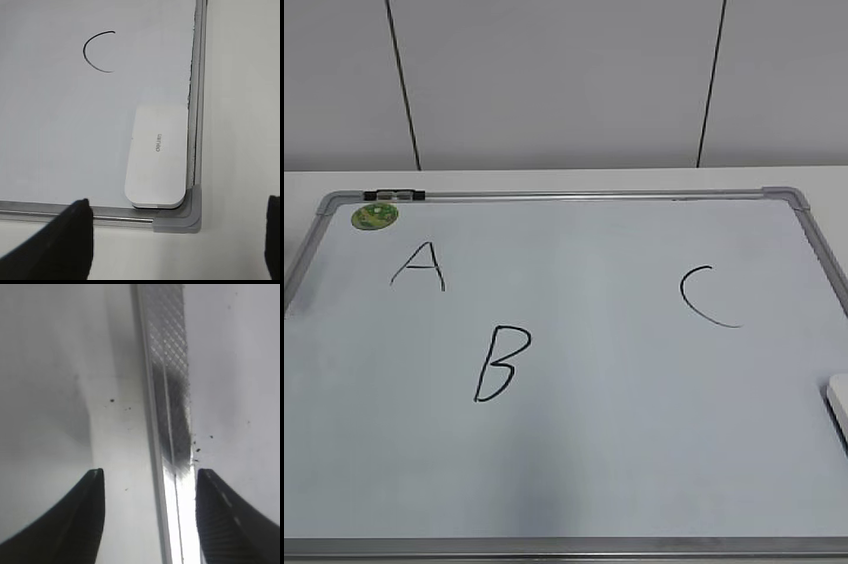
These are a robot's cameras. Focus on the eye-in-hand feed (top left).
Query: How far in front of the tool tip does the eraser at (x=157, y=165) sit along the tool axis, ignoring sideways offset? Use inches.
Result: 8.2
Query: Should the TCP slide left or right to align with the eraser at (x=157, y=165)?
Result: left
